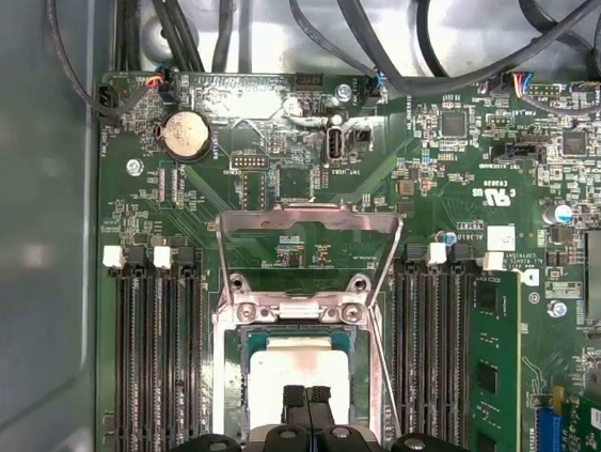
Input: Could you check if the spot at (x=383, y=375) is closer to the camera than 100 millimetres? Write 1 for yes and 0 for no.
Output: 0
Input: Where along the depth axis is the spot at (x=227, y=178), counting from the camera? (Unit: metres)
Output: Approximately 0.192 metres
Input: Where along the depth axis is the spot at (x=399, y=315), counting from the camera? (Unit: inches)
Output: Approximately 7.6 inches
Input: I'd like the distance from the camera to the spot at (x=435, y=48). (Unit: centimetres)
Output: Approximately 21.5 centimetres
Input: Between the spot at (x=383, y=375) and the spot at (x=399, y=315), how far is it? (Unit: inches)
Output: Approximately 1.1 inches
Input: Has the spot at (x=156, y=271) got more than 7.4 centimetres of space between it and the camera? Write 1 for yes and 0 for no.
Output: 1
